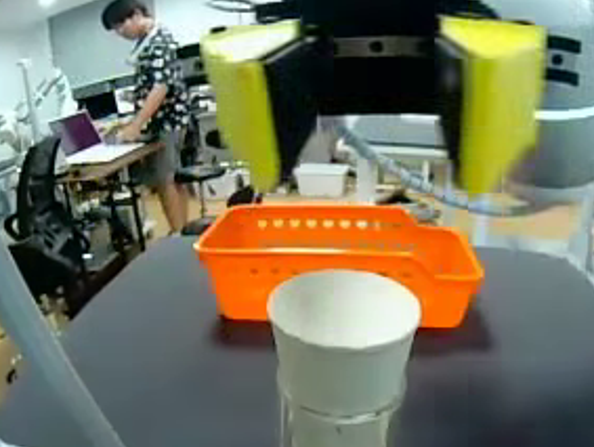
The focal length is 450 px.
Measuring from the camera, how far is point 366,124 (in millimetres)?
2266

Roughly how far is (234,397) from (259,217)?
0.266m

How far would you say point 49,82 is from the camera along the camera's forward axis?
289.9cm

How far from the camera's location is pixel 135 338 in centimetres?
44.8

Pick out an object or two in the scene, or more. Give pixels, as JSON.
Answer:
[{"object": "white stopper", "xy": [347, 357]}]

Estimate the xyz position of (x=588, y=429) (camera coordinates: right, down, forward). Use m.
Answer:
(0.254, 0.156, 0.292)

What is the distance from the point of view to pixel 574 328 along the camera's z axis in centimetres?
44.1

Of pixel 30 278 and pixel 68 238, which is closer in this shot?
pixel 30 278

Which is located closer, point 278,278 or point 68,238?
point 278,278

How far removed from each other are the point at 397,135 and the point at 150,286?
1551 mm

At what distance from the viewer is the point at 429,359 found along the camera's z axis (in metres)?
0.395

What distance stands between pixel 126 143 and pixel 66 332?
197.0 centimetres

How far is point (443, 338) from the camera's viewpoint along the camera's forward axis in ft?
1.406

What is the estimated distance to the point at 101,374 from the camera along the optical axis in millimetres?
389

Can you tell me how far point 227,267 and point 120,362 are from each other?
145mm

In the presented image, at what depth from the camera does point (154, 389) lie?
366mm

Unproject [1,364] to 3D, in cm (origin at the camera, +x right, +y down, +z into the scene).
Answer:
(-139.3, 56.4, 168.0)

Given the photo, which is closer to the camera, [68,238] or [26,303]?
[26,303]
